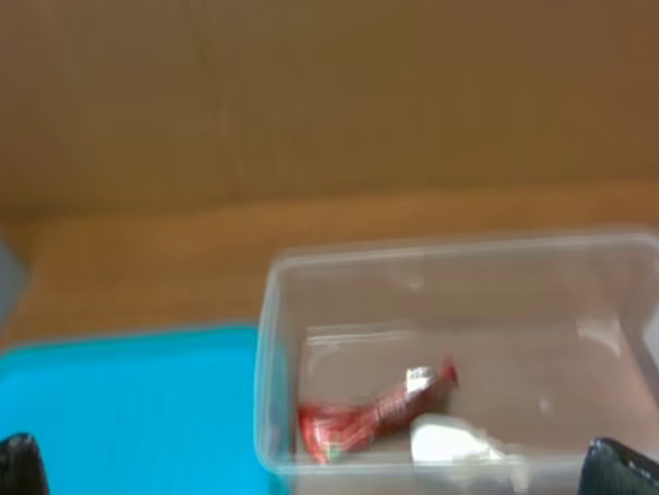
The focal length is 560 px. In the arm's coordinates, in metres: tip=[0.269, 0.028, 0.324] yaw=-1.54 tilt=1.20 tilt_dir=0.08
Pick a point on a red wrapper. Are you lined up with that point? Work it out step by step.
Red wrapper: at (338, 428)
Where the gripper would land if lowered vertically: below the picture
Error right in the picture ~ -0.016 m
Error up in the picture ~ 0.174 m
Picture right, in the arm's axes = (cos(yaw), sin(yaw)) = (cos(-1.54), sin(-1.54)) = (0.031, -1.000)
Picture up, in the arm's axes = (-sin(yaw), cos(yaw)) = (1.000, 0.031)
Move = error right * picture right + error up * picture up = -0.016 * (0.031, -1.000) + 0.174 * (1.000, 0.031) = (0.174, 0.021) m
New position = tip + move = (0.269, 0.028) + (0.174, 0.021) = (0.443, 0.049) m
Length of the move = sqrt(0.174**2 + 0.021**2) = 0.175 m
Lined up (within 0.02 m)? 0.175 >= 0.02, so no
